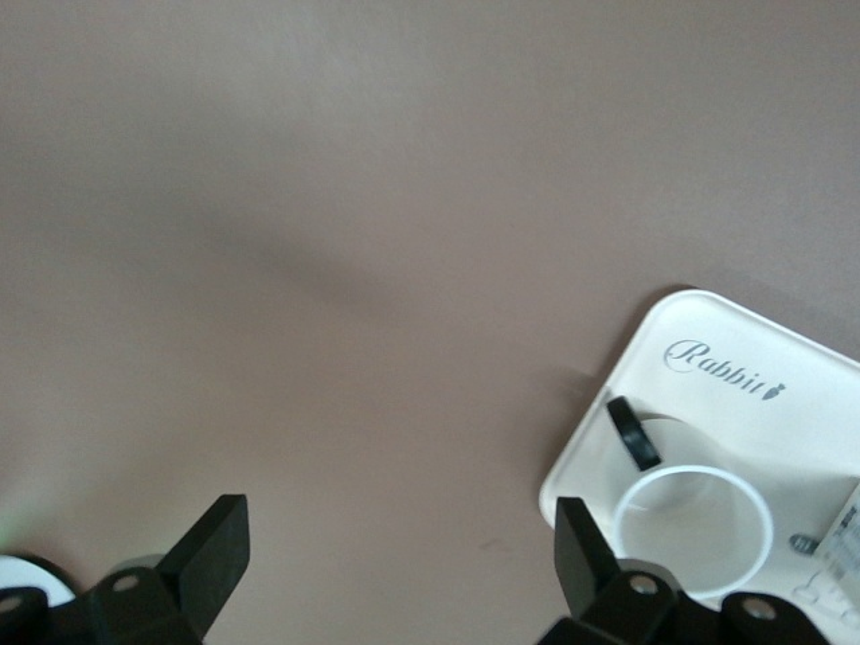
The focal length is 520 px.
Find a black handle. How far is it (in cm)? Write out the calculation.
Position in the image: (628, 426)
Opposite edges: (611, 400), (652, 467)
Size in the image = √((652 − 611)² + (467 − 400)²) = 79 px
Real size ≈ 5.1 cm
Depth = focal length × real size ÷ size in the image = 520 × 5.1 ÷ 79 = 33.6 cm
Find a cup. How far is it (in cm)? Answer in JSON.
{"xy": [688, 516], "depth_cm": 38.8}
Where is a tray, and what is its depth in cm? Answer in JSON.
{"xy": [706, 363], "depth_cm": 37.5}
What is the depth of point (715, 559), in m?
0.35
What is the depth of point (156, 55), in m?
0.39
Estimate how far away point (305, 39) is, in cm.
37.0
